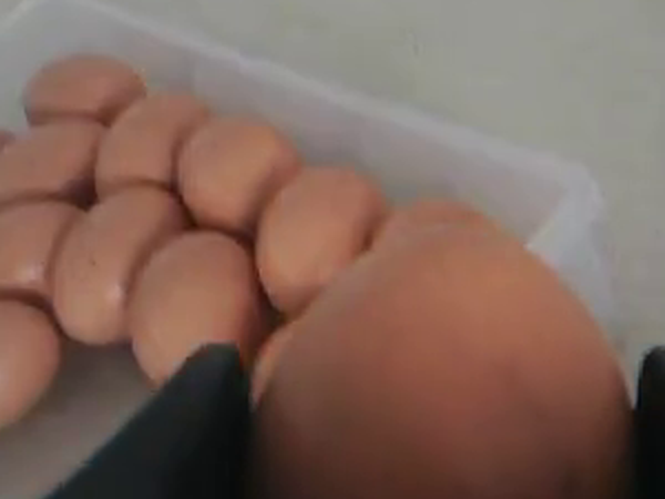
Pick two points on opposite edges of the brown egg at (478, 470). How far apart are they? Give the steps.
Actual span ≈ 3.7 cm
Edge pixels: (251, 470), (632, 470)
Apparent span = 632 - 251 = 381 px
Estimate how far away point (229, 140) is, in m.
0.380
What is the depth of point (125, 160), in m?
0.403
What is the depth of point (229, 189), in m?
0.369
